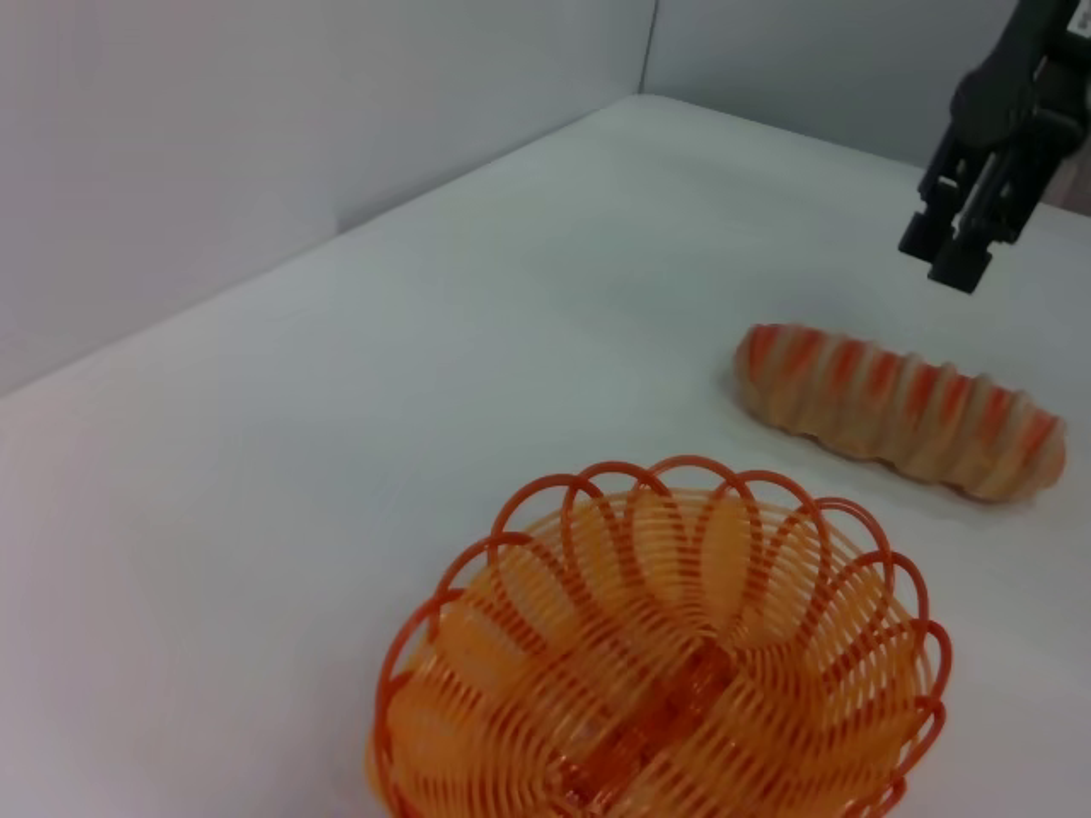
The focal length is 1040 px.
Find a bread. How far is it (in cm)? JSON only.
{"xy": [964, 433], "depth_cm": 41.6}
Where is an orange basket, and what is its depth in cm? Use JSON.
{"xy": [660, 651], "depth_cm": 32.4}
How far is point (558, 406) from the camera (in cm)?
45.4
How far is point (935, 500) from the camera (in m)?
0.427
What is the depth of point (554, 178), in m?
0.671
